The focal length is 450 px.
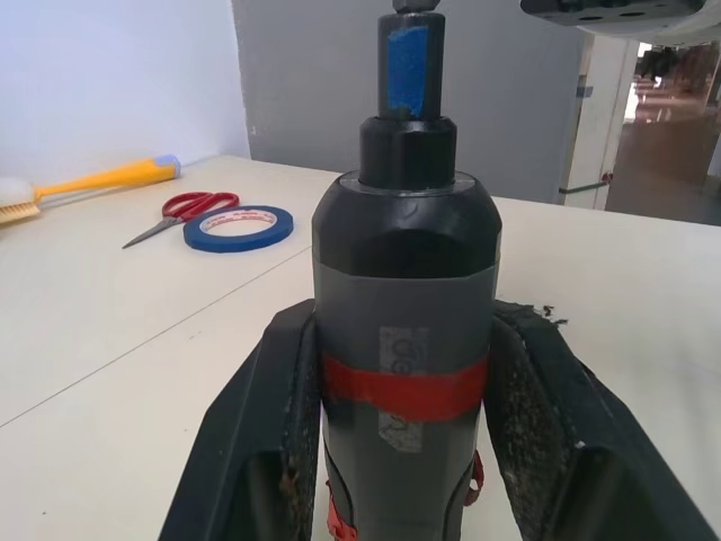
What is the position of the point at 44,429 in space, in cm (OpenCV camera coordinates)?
(-15.6, 7.8, 21.8)

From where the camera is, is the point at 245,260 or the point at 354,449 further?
the point at 245,260

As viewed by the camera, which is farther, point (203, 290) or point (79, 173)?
point (79, 173)

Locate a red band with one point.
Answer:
(406, 388)

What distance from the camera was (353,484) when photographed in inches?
3.38

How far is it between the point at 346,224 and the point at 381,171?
0.034 ft

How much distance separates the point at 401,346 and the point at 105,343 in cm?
27.5

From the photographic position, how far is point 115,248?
1.379ft

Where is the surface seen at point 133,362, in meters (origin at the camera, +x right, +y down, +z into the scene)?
(-0.137, 0.054, 0.267)

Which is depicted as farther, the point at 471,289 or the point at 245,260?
the point at 245,260

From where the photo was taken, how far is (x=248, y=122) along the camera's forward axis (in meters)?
0.79

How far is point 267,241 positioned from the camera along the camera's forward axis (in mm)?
419

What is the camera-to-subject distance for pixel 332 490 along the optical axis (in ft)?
0.31

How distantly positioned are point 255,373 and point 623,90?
52.31 inches

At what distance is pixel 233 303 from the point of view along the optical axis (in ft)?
1.07

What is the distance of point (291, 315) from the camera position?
0.275 ft

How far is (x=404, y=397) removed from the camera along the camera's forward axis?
7.4 cm
